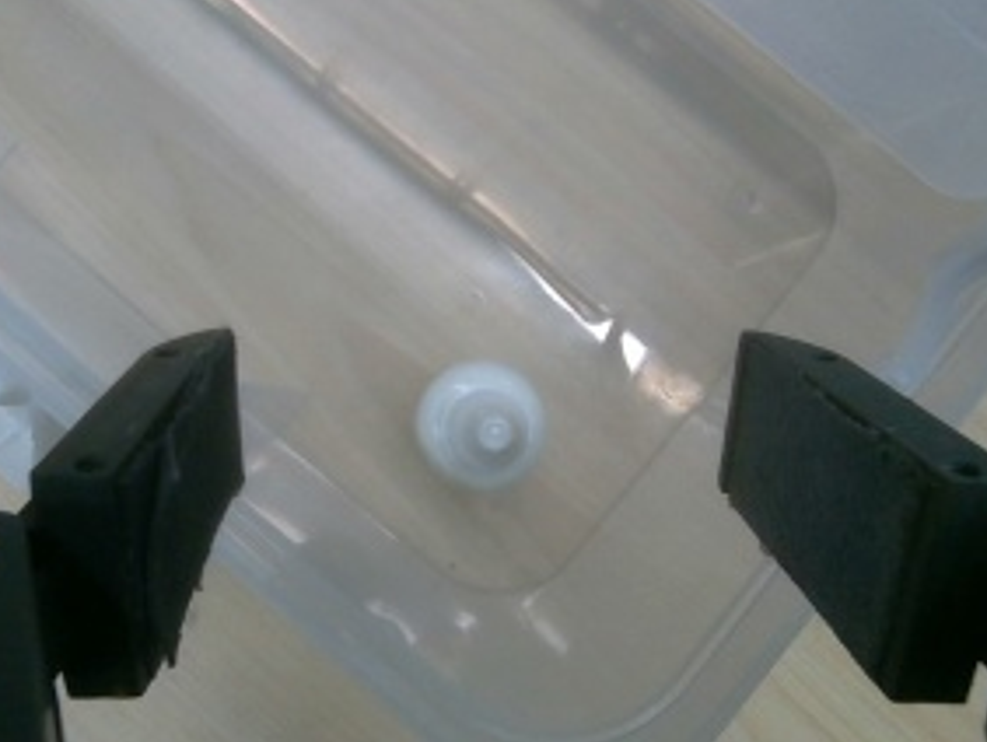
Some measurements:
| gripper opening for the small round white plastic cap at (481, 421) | 4 cm |
